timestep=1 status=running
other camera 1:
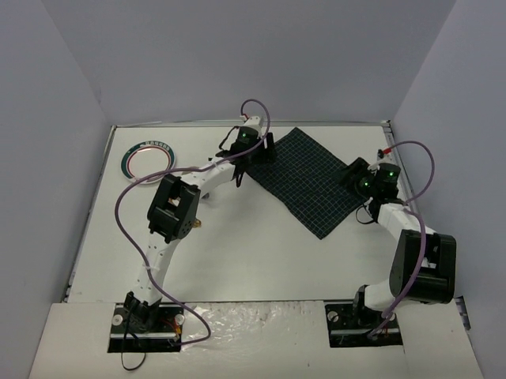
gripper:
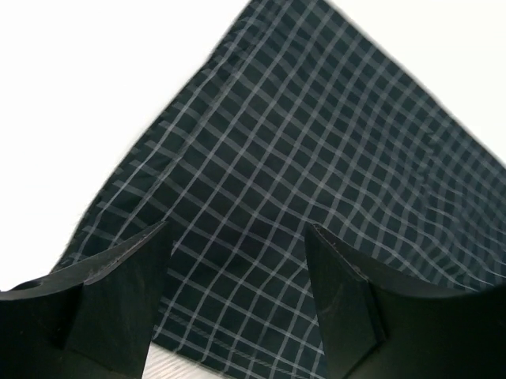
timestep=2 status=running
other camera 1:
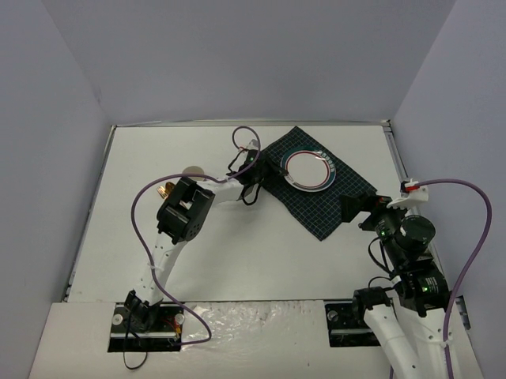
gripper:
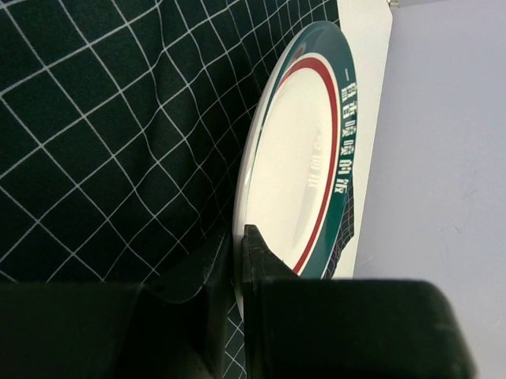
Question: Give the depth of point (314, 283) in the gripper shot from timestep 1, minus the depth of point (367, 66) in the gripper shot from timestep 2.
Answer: -25.8 centimeters

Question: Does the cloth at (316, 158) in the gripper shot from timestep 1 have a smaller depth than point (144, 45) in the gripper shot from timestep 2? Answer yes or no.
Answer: no

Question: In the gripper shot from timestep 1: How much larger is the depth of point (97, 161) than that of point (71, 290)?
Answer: approximately 12.0 centimeters

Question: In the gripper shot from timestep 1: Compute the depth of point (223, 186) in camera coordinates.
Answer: approximately 21.4 centimeters

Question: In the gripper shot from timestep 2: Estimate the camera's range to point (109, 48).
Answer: approximately 10.4 centimeters

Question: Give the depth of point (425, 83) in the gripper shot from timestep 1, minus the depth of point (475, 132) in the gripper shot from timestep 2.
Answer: -17.7 centimeters

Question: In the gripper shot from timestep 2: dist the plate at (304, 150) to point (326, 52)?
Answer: approximately 6.4 centimeters

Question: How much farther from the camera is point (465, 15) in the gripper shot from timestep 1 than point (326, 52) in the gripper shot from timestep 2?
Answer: 15.5 centimeters

